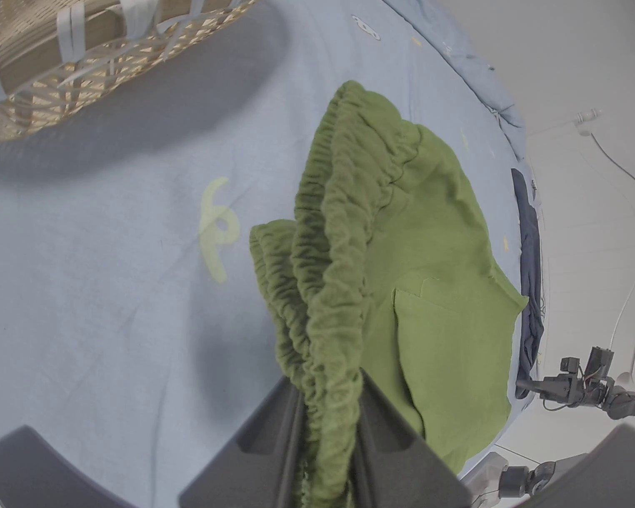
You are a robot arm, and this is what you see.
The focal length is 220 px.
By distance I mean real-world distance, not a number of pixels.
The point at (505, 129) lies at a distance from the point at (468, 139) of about 56.1 cm.
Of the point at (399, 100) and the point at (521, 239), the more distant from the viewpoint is the point at (521, 239).
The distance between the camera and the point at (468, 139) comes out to 31.8 cm.
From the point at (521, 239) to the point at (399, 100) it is 57.5 cm.
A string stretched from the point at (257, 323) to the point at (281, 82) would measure 16.4 cm.
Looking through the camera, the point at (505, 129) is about 57.3 cm away.
